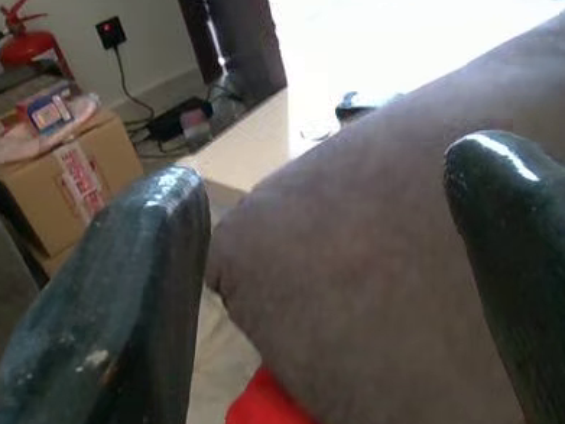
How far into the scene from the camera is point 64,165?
1.000 meters

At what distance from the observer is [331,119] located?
3.236 ft

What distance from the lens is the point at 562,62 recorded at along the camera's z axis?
0.559m

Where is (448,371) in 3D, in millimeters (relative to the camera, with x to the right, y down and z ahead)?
(109, 105, 384)

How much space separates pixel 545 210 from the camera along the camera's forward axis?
0.231 feet

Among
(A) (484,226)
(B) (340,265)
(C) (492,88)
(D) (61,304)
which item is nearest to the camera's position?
(D) (61,304)

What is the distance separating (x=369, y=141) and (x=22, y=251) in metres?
0.778

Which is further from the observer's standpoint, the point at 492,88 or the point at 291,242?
the point at 492,88

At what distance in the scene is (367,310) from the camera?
15.57 inches

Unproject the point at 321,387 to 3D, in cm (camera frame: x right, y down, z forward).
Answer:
(2.6, 12.1, 40.2)

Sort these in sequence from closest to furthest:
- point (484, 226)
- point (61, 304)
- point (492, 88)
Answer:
1. point (61, 304)
2. point (484, 226)
3. point (492, 88)

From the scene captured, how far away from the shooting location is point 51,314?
0.197 ft

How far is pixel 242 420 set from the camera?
0.483m

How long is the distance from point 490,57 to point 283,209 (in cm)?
30.6

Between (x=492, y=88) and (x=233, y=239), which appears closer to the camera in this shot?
(x=233, y=239)

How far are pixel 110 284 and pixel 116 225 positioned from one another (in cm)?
1.1

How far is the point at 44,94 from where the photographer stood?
0.989 m

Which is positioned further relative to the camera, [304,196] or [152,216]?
[304,196]

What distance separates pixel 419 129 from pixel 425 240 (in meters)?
0.122

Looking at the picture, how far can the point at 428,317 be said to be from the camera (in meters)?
0.393

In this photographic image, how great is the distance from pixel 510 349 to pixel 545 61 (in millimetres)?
558

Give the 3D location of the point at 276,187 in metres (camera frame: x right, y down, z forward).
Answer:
(-0.006, -0.021, 0.485)
